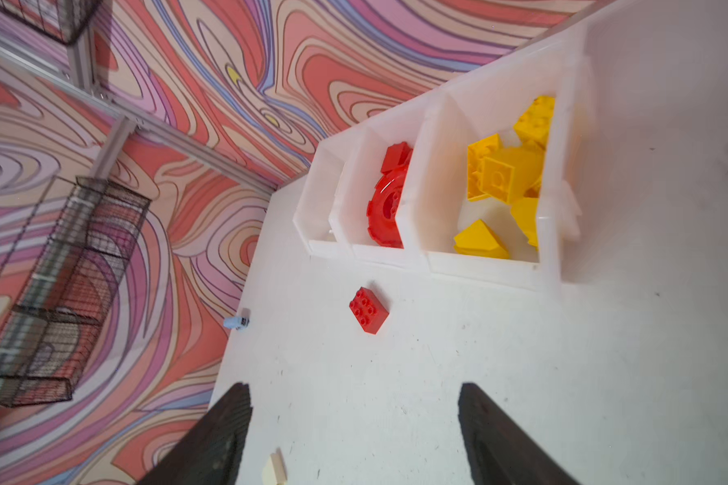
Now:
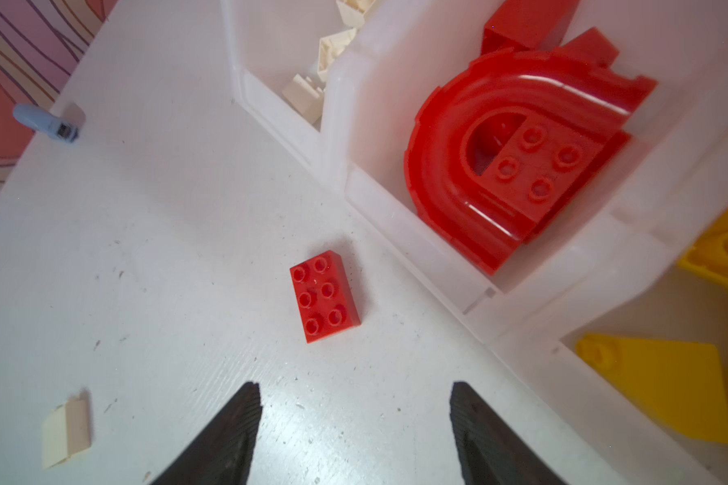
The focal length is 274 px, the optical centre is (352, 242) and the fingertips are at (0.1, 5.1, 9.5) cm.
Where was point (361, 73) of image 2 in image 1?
[337, 213]
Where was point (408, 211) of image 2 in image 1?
[372, 246]
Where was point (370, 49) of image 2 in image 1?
[337, 205]
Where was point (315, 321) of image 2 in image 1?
[363, 317]
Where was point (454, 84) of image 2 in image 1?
[373, 196]
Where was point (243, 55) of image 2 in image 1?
[306, 234]
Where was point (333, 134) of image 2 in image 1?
[340, 239]
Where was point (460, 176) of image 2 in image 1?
[386, 223]
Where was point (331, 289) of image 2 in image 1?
[366, 300]
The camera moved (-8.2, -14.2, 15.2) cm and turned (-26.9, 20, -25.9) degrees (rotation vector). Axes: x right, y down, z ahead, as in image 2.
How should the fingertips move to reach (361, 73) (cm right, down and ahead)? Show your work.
In image 1: (337, 213)
Lens distortion: small
Without the rotation = (337, 213) rotated by (26.9, -20, 25.9) degrees = (277, 28)
Shift in x = 277 - 361 = -84 px
Pixels from centre = 277 - 352 = -75 px
Depth = (focal length · move right - pixels from centre · move ahead) / shift = (274 · (-8.2) - (-75) · 15.2) / (-84) = (-2246.8 - (-1140)) / (-84) = -1106.8 / (-84) = 13.2 cm
Right of the camera ≈ 0.4 cm
Down from the camera ≈ -7.6 cm
Offset = (right, down, depth) - fingertips = (0.4, -7.6, 13.2) - (0.1, 5.1, 9.5) = (0.3, -12.7, 3.7) cm
Would the fingertips close on that exact spot? no
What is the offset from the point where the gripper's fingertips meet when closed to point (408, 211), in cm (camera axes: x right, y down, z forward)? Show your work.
In image 1: (372, 246)
Lens distortion: small
Without the rotation = (372, 246) rotated by (26.9, -20, 25.9) degrees = (301, 95)
Shift in y = 95 - 211 = -116 px
Pixels from centre = 95 - 242 = -147 px
Depth = (focal length · move down - pixels from centre · move ahead) / shift = (274 · (-14.2) - (-147) · 15.2) / (-116) = (-3890.8 - (-2234.4)) / (-116) = -1656.4 / (-116) = 14.3 cm
Right of the camera = (x - centre x) · depth / focal length = (408 - 352) · 14.3 / 274 = 2.9 cm
Down from the camera = (y - centre y) · depth / focal length = (211 - 242) · 14.3 / 274 = -1.6 cm
Offset = (right, down, depth) - fingertips = (2.9, -1.6, 14.3) - (0.1, 5.1, 9.5) = (2.8, -6.7, 4.8) cm
Would the fingertips close on that exact spot? no
